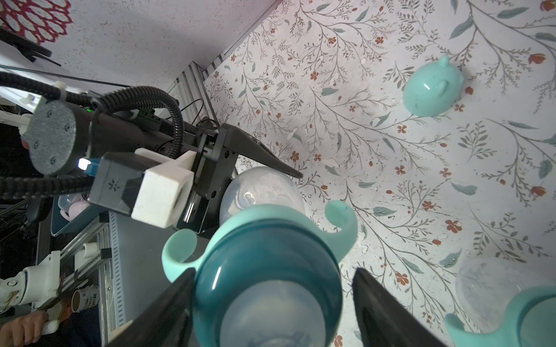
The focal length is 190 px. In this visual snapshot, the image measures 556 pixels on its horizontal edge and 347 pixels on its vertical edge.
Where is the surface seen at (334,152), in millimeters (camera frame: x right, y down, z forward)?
(107, -30, 352)

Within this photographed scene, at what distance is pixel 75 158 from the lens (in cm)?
14.4

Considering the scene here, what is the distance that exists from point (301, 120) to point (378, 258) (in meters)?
0.261

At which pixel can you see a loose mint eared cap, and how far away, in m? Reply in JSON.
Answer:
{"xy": [431, 90], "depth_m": 0.263}

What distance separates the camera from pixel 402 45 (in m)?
0.336

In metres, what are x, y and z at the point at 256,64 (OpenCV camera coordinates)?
(-0.049, -0.245, 0.483)

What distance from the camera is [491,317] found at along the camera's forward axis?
0.231 meters

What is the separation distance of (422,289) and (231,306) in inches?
11.85

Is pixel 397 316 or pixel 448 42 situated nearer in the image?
pixel 397 316

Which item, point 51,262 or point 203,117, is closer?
point 203,117

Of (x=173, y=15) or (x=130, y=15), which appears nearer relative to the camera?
(x=130, y=15)

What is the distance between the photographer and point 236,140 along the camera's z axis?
0.186m

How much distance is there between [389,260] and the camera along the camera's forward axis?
11.23 inches

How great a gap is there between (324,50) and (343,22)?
0.063 metres

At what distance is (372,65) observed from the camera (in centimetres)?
35.2

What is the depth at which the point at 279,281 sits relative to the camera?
0.262ft

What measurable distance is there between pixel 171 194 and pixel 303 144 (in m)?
0.298

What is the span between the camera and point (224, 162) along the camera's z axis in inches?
7.57
